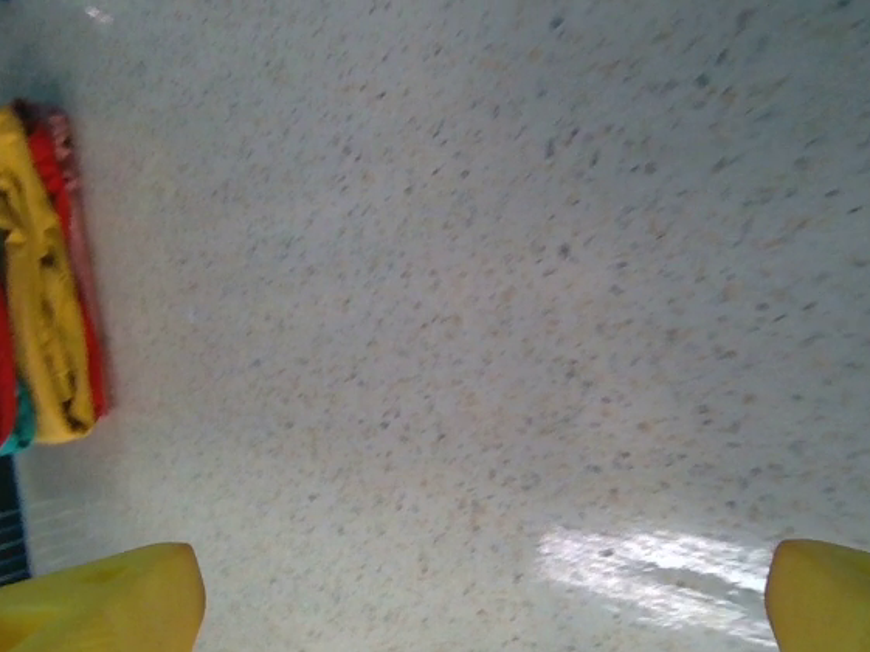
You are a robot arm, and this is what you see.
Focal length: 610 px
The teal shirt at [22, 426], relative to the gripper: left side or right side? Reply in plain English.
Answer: Left, as far as I can tell.
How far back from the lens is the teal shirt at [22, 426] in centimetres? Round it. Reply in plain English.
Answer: Depth: 41 cm.
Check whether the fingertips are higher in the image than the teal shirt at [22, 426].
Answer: No.
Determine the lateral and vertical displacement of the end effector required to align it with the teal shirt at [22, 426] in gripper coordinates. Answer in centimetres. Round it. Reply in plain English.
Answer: It's 31 cm left and 16 cm down in the gripper's frame.
